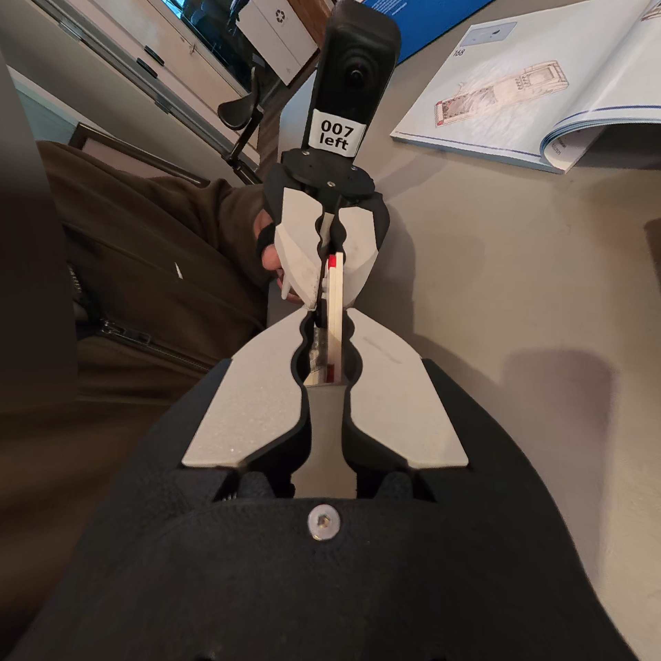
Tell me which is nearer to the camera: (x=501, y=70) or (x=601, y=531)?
(x=601, y=531)

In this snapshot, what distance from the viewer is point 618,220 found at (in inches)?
6.37

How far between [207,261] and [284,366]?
1.123 feet

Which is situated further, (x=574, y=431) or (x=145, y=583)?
(x=574, y=431)

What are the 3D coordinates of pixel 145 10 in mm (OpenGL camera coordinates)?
(-1679, 2901, -2511)

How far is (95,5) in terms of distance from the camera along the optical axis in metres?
2.13

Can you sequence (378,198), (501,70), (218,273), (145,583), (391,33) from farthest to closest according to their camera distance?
(218,273)
(501,70)
(378,198)
(391,33)
(145,583)

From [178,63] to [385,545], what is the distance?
155.51 inches

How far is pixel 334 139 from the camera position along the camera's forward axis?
215 mm

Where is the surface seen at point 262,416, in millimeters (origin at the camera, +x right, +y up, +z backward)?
(-18, -23, -75)

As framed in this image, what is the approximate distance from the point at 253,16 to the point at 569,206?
3962mm

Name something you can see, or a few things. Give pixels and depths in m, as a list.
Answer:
- grey table [518, 286]: 0.186 m
- open instruction booklet [518, 89]: 0.228 m

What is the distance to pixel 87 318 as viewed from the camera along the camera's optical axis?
0.25 m

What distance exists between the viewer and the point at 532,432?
0.16m

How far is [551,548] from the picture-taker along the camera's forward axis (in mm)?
50

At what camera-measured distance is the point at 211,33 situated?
3102 mm

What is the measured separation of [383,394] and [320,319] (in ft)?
0.23

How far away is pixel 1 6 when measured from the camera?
1842 mm
